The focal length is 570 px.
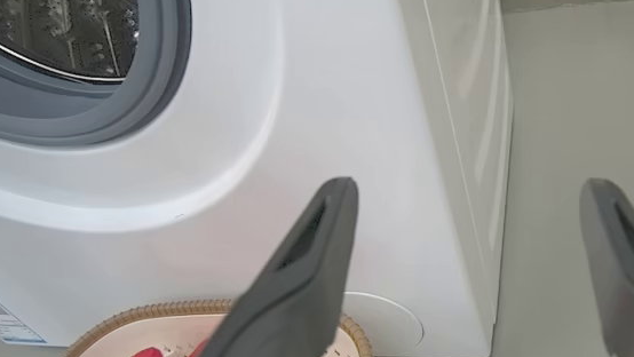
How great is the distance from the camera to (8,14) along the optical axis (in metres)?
0.659

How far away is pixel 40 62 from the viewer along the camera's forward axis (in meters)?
0.569

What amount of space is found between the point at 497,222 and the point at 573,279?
0.100 m

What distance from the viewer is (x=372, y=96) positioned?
35.6cm

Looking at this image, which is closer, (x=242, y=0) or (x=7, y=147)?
(x=242, y=0)

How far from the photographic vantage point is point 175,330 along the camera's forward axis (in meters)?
0.562

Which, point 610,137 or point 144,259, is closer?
point 144,259

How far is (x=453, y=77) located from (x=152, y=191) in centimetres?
26.6

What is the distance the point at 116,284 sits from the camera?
0.599 meters

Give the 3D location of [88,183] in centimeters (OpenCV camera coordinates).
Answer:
(-18.8, 0.1, 52.9)

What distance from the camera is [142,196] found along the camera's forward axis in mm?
517

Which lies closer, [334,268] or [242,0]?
[334,268]

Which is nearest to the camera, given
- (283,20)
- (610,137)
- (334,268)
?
(334,268)

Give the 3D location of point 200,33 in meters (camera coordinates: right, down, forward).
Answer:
(-0.075, -0.096, 0.385)

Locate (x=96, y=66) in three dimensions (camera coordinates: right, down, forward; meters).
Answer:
(-0.212, -0.112, 0.598)

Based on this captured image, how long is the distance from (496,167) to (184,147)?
324mm

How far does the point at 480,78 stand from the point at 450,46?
139mm

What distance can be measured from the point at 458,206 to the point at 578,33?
634mm

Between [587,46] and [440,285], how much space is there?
0.603 metres

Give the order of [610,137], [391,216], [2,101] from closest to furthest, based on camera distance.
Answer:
[391,216] → [2,101] → [610,137]

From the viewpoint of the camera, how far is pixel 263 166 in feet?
1.400

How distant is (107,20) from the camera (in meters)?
0.681

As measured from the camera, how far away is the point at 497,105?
0.634m
